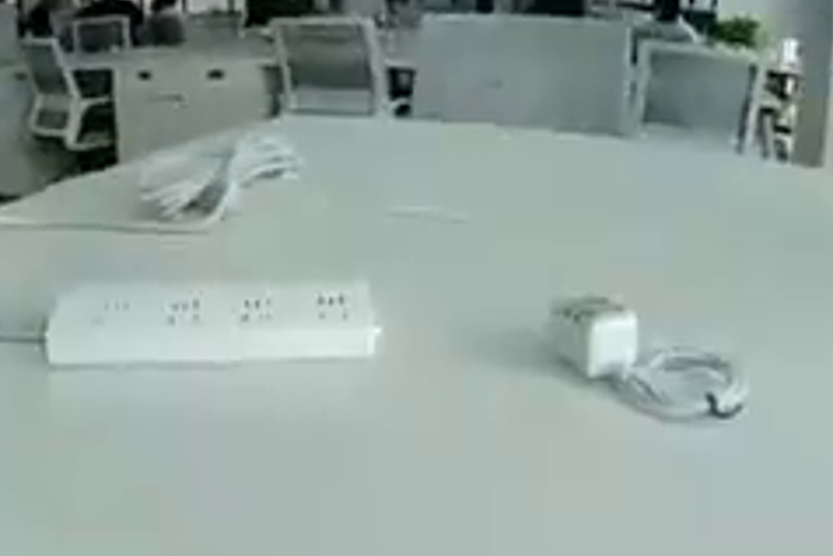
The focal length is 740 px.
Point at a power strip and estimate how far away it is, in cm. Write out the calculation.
Location: (134, 323)
Endpoints: (46, 326), (375, 321)
Size in the image = sqrt((375 - 46)**2 + (326 - 321)**2) = 329 px
Actual size ~ 20.2 cm
Depth = focal length * actual size / size in the image = 740 * 20.2 / 329 = 45.4 cm
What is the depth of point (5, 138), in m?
3.570
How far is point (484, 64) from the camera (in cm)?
144.5
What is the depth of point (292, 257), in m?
0.606
